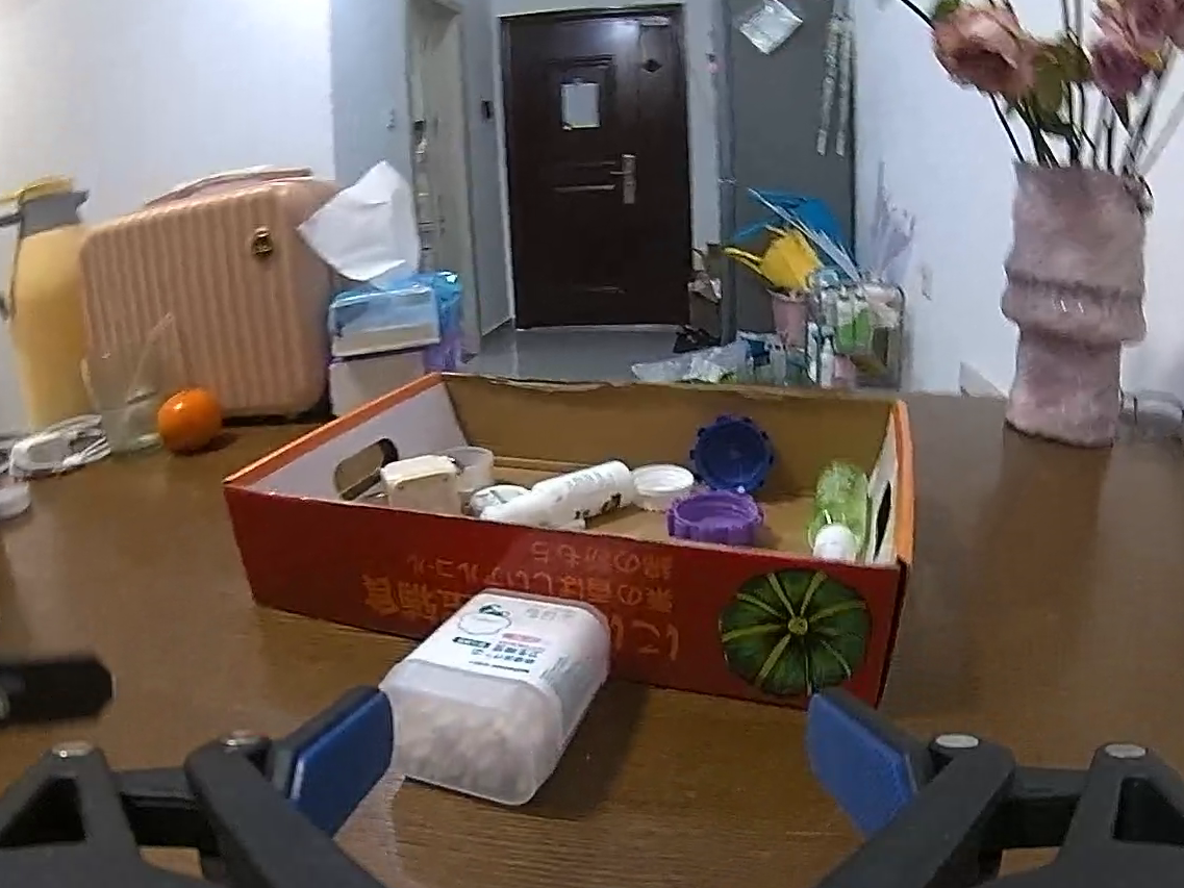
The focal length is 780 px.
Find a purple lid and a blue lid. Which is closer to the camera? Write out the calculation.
Purple lid: pixel (714, 518), depth: about 42.0 cm
Blue lid: pixel (732, 453), depth: about 48.5 cm
Depths: 42.0 < 48.5
Closer: purple lid
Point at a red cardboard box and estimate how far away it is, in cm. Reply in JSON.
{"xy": [703, 617], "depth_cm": 29.6}
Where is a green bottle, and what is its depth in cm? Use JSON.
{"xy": [841, 490], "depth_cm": 42.6}
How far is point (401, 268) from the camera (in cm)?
68.1
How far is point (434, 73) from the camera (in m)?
3.676
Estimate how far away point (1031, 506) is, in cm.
47.1
